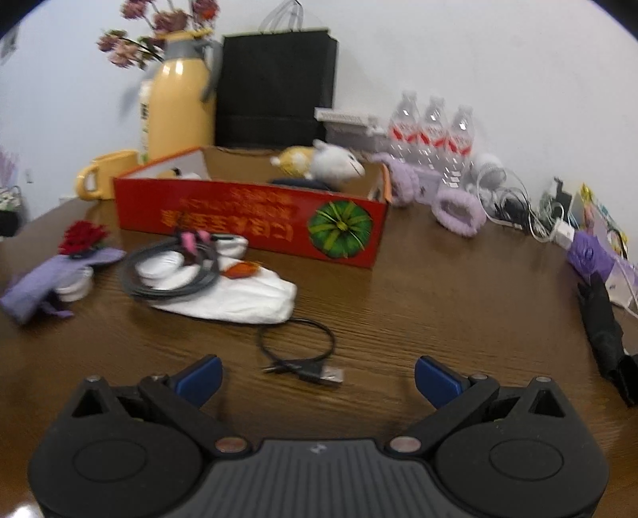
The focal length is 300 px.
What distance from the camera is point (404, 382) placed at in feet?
0.588

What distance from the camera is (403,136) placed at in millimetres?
552

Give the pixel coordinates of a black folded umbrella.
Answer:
(605, 331)

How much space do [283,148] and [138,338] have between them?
50.7 centimetres

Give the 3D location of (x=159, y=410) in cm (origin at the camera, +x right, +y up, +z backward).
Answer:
(-4.4, -3.3, -6.7)

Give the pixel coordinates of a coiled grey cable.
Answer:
(172, 267)

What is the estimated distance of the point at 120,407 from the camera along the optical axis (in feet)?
0.204

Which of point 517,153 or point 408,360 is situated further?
point 517,153

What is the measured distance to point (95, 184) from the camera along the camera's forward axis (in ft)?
1.329

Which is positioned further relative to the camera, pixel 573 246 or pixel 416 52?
pixel 416 52

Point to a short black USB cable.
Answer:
[302,361]

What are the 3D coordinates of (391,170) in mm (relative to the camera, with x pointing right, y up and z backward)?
(118, 192, -449)

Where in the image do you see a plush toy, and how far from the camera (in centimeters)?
(319, 161), 31.3 centimeters

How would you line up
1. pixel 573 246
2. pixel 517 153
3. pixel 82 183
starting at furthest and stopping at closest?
pixel 517 153 → pixel 573 246 → pixel 82 183

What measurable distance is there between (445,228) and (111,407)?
466 millimetres

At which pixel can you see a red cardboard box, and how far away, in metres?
[247,223], 0.286 metres

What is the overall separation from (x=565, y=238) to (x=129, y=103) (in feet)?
4.129

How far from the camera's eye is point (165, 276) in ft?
0.749

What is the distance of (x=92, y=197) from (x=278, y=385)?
0.495 m

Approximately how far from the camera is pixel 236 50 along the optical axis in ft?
1.547

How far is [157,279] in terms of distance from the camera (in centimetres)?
22.4

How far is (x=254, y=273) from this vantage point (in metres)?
0.235
